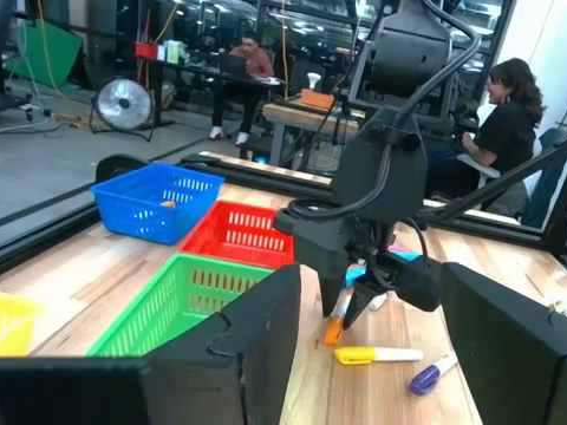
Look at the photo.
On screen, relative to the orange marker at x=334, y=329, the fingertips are higher.
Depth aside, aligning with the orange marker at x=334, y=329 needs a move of 1.5 centimeters to the left and 18.1 centimeters down.
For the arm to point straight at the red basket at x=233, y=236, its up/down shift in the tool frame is 14.4 centimeters down.
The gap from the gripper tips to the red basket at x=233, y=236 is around 42.8 centimeters.
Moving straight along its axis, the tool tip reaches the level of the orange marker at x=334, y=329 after 22.2 centimeters.
